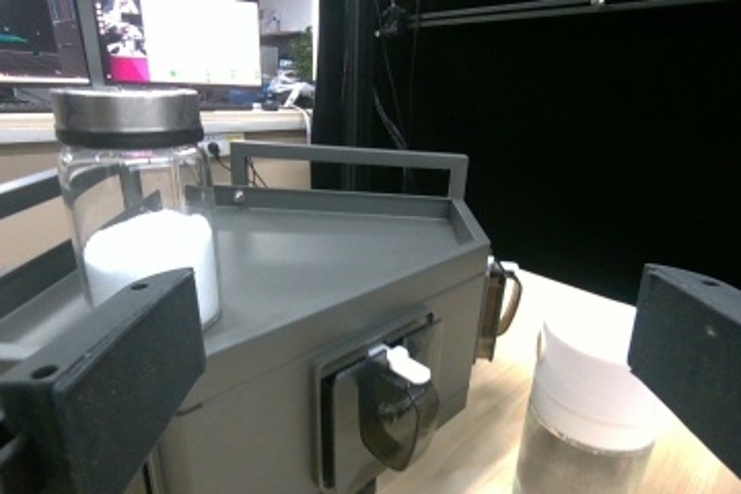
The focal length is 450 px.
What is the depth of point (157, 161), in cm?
17.0
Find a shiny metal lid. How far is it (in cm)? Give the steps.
Location: (108, 118)
Edge pixels: (127, 89), (127, 147)
Size in the image = 147 - 89 = 58 px
Actual size ~ 2.0 cm
Depth = focal length * actual size / size in the image = 450 * 2.0 / 58 = 15.5 cm
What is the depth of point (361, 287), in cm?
21.2
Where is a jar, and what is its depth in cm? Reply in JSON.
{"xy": [134, 175], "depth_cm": 16.8}
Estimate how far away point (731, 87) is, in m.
0.842
